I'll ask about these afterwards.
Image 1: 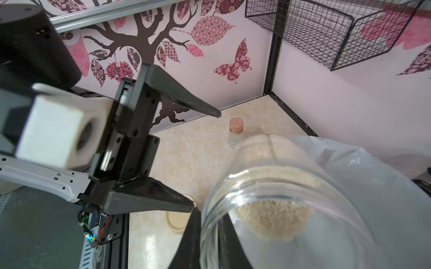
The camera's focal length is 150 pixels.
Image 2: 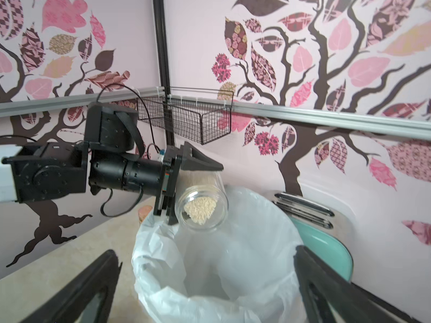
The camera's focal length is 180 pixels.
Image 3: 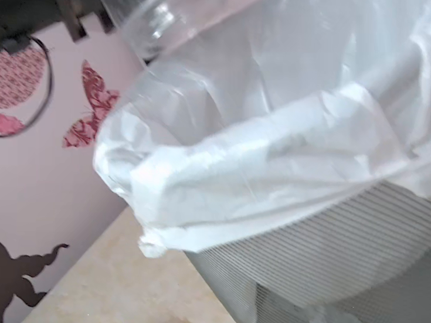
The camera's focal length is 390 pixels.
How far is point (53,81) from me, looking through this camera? I'd say 79.1 centimeters.
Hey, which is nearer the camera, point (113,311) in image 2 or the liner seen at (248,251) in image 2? It looks like the liner seen at (248,251) in image 2 is nearer.
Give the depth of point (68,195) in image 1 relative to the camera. Somewhere near 36.5 centimeters.
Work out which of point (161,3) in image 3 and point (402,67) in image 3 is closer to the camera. Point (402,67) in image 3 sits closer.
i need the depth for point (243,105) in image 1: Close to 75.4 centimeters.
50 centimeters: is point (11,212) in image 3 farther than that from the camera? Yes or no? yes
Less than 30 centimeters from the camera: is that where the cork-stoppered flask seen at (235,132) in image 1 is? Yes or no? no
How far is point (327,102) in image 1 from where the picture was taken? Its depth is about 51.6 centimeters.
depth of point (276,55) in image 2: 51.5 centimeters, roughly.
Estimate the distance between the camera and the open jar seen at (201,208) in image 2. The camera is 29.4 centimeters from the open jar seen at (201,208) in image 2.
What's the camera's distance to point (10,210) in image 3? Depth: 73.5 centimeters.
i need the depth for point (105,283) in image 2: It's about 8.3 centimeters away.
